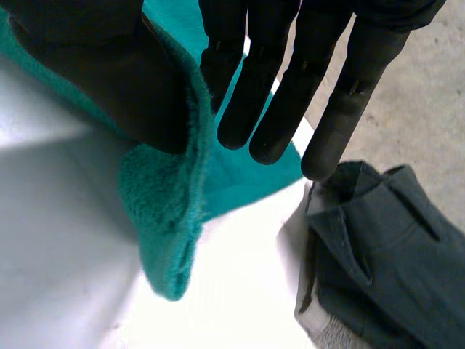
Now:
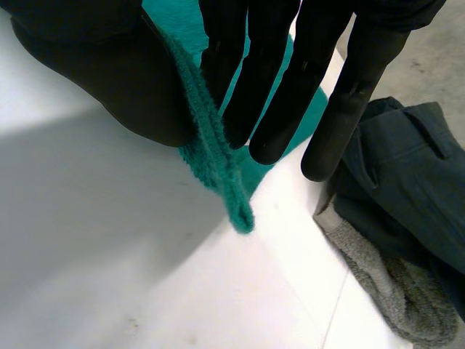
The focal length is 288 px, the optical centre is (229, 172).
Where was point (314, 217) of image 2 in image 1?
[296, 315]
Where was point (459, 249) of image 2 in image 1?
out of view
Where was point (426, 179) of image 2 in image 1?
[426, 270]
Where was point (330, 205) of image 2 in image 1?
[314, 297]
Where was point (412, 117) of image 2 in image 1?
[397, 192]
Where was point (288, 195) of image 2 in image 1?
[264, 295]
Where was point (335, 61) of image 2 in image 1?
hidden
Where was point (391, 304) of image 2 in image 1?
out of view
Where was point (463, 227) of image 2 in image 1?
out of view
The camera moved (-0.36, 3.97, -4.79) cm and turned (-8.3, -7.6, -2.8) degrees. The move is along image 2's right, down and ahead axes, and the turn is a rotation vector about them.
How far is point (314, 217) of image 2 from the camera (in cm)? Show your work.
Match in image 1: (296, 315)
Lens distortion: small
Corrected for the turn = (296, 315) rotated by (8.3, 7.6, 2.8) degrees = (326, 274)
Parallax in y = 274 − 217 = 57 px
Pixels from centre = 274 − 172 = 102 px
Depth = (focal length × move down − pixels from centre × move ahead) / parallax = (288 × 3.97 − 102 × (-4.79)) / 57 = (1143.36 − (-488.58)) / 57 = 1631.94 / 57 = 28.6 cm
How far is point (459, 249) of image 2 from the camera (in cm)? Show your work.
Match in image 1: out of view, so can't triangulate
Depth ≈ 20.8 cm
